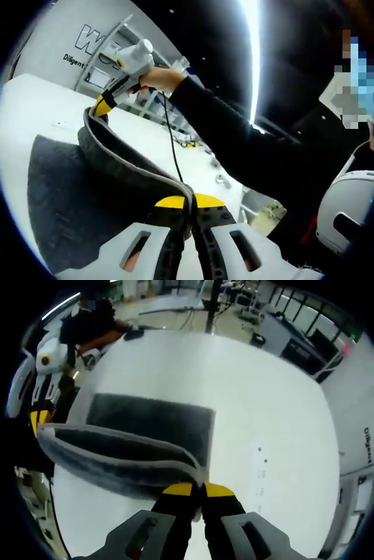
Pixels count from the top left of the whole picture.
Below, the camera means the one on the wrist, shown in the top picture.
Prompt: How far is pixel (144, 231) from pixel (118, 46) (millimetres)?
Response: About 2397 millimetres

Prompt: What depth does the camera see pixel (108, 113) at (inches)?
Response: About 26.3 inches

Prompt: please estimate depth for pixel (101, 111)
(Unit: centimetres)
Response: About 22.2 centimetres

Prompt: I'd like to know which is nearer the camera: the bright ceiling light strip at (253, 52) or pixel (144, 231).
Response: Pixel (144, 231)

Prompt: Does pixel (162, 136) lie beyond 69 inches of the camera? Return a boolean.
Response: False

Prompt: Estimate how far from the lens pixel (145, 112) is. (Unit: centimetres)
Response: About 261.5 centimetres

